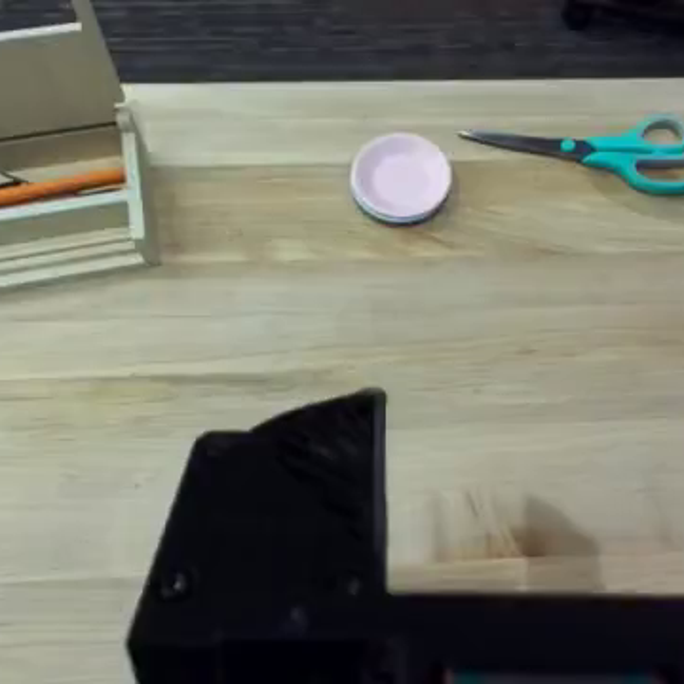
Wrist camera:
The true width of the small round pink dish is 8 centimetres.
